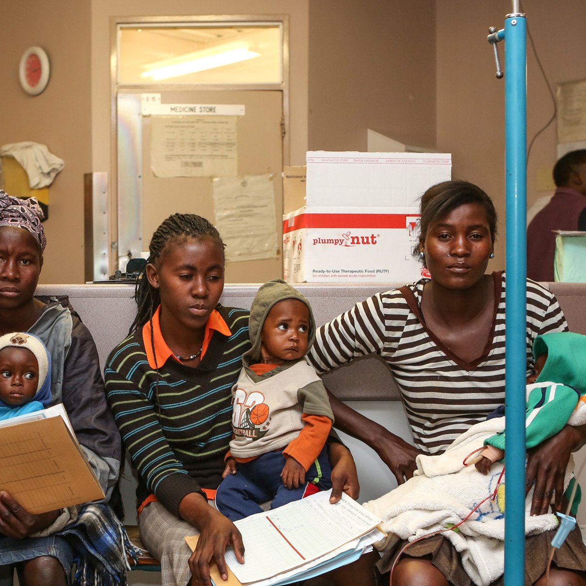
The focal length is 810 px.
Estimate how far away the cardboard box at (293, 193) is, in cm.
259.6
